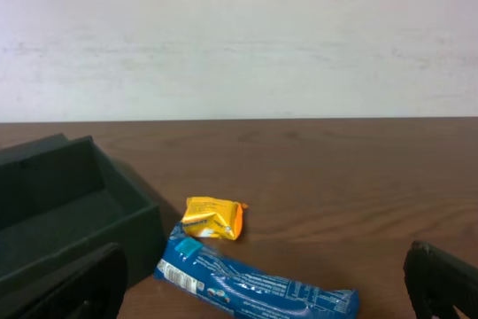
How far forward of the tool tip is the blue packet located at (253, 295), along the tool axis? 8.6 cm along the approach axis.
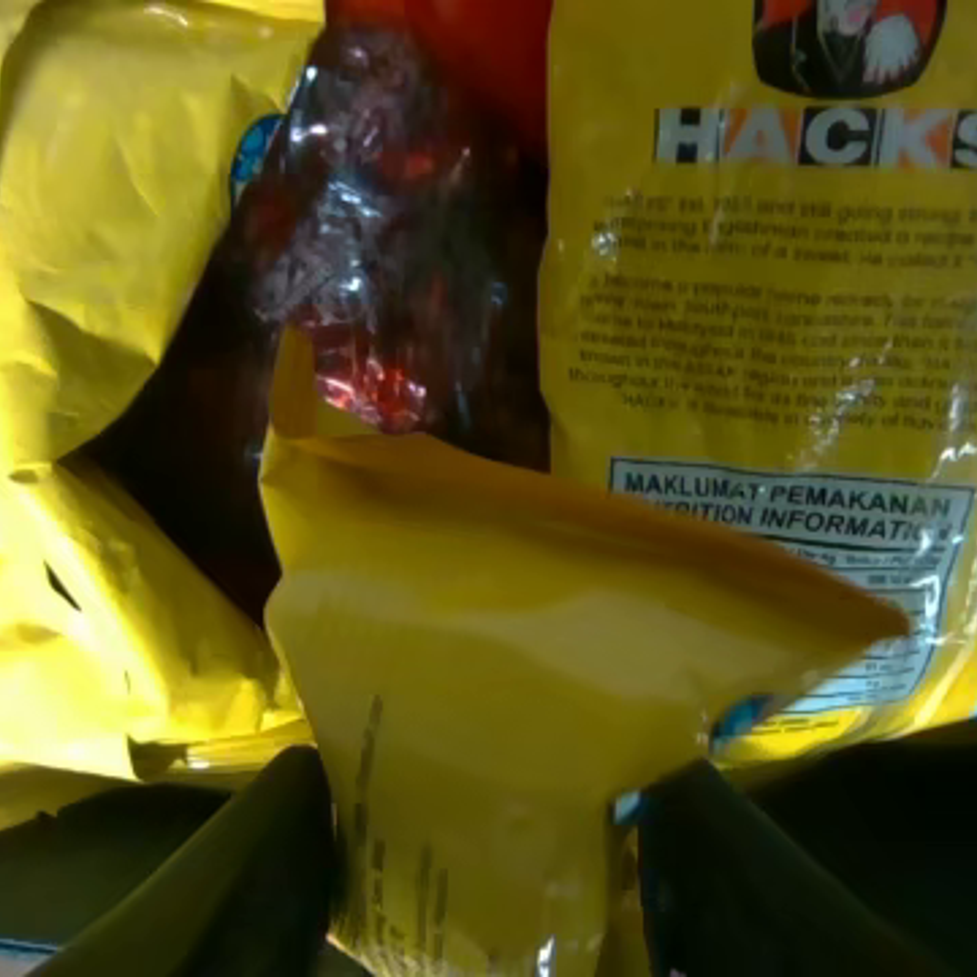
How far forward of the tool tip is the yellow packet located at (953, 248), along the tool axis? 1.9 cm along the approach axis.
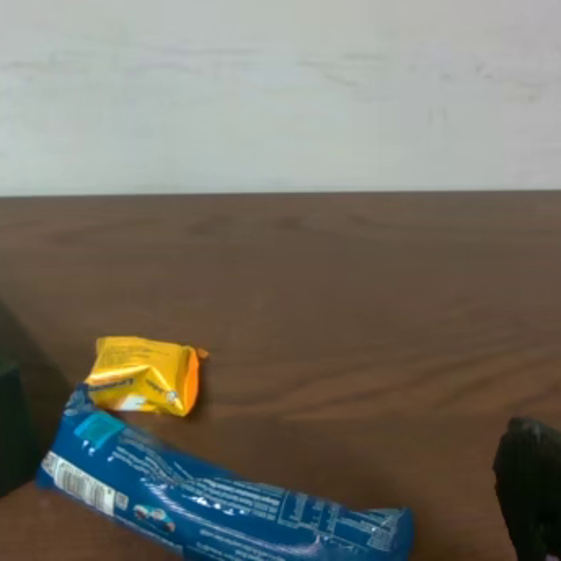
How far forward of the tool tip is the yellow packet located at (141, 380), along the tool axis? 18.0 cm along the approach axis.
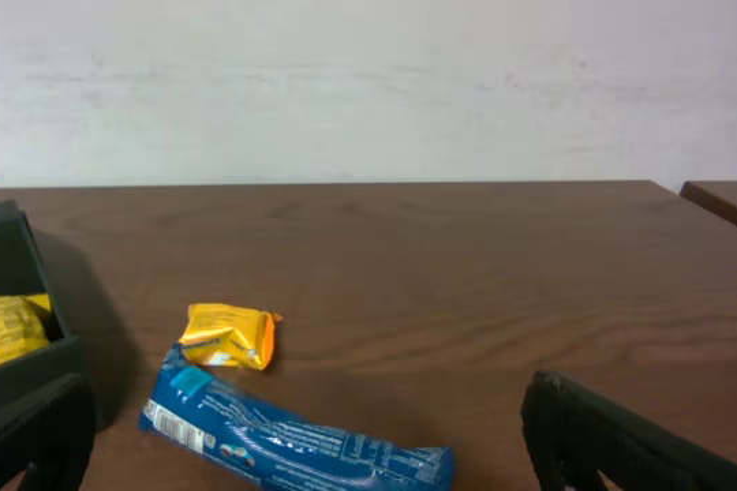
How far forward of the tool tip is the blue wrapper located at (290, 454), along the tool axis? 8.8 cm along the approach axis.
